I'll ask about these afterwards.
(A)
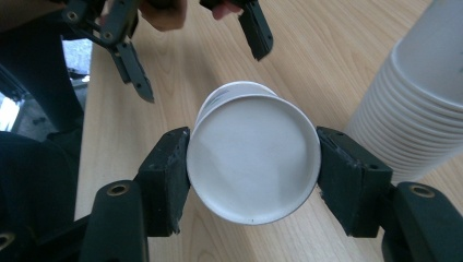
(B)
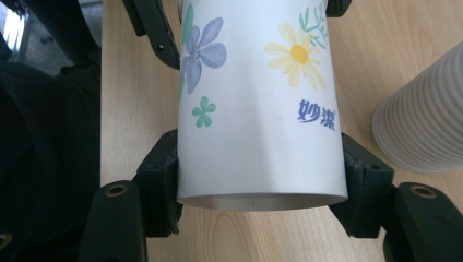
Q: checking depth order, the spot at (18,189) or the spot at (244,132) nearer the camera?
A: The spot at (244,132).
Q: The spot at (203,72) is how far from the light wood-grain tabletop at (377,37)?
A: Approx. 249 mm.
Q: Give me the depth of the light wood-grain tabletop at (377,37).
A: Approx. 243 mm.
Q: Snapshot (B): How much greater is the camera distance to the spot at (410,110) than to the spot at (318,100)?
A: Approx. 98 mm.
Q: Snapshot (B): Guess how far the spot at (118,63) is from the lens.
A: Approx. 245 mm.
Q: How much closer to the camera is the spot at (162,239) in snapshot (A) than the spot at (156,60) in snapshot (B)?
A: 59 mm.
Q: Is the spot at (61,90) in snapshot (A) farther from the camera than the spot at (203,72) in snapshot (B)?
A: Yes.
